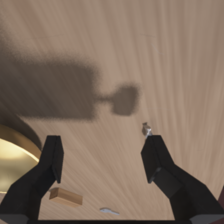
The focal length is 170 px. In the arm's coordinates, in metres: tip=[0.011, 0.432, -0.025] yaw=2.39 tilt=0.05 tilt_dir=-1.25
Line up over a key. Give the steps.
Key: pixel (109, 210)
Going straight down, the gripper lands at: (102, 110)
Gap right in the image ≈ 0.029 m
Gap up in the image ≈ -0.288 m
Image right, in the arm's axes = (cos(yaw), sin(yaw)) = (cos(2.39), sin(2.39)) = (-0.731, 0.683)
Image up, in the arm's axes = (-sin(yaw), cos(yaw)) = (-0.683, -0.731)
Move = gap right * image right + gap up * image up = 0.029 * (-0.731, 0.683) + (-0.288) * (-0.683, -0.731) = (0.176, 0.230) m
New position = tip + move = (0.011, 0.432) + (0.176, 0.230) = (0.187, 0.662) m
Distance to move = sqrt(0.176^2 + 0.230^2) = 0.290 m
Already lined up (within 0.02 m)? 0.290 >= 0.02, so no
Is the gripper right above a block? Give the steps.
Block: pixel (65, 197)
Going straight down, the gripper lands at: (102, 110)
Gap right in the image ≈ -0.051 m
Gap up in the image ≈ -0.198 m
Image right, in the arm's axes = (cos(yaw), sin(yaw)) = (cos(2.39), sin(2.39)) = (-0.731, 0.683)
Image up, in the arm's axes = (-sin(yaw), cos(yaw)) = (-0.683, -0.731)
Move = gap right * image right + gap up * image up = -0.051 * (-0.731, 0.683) + (-0.198) * (-0.683, -0.731) = (0.173, 0.110) m
New position = tip + move = (0.011, 0.432) + (0.173, 0.110) = (0.184, 0.542) m
Distance to move = sqrt(0.173^2 + 0.110^2) = 0.205 m
Lined up (within 0.02 m)? 0.205 >= 0.02, so no
